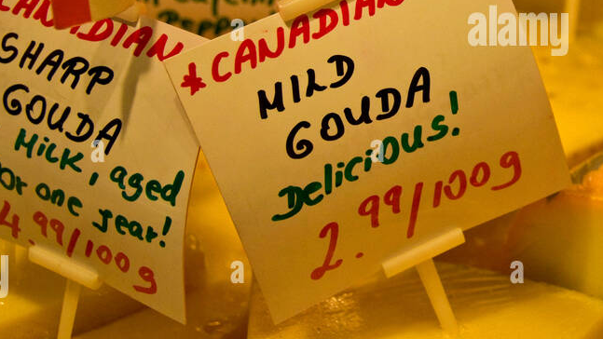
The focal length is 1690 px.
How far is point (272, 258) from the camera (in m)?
0.375
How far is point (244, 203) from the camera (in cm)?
36.7
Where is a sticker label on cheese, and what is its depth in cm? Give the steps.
Position in the image: (371, 123)
Edges: (226, 199), (523, 47)
Size in the image = √((523 − 226)² + (199 − 47)²) = 334 px
Actual size ≈ 7.4 cm
Depth = focal length × actual size / size in the image = 1690 × 7.4 / 334 = 37.4 cm
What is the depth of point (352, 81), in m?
0.370
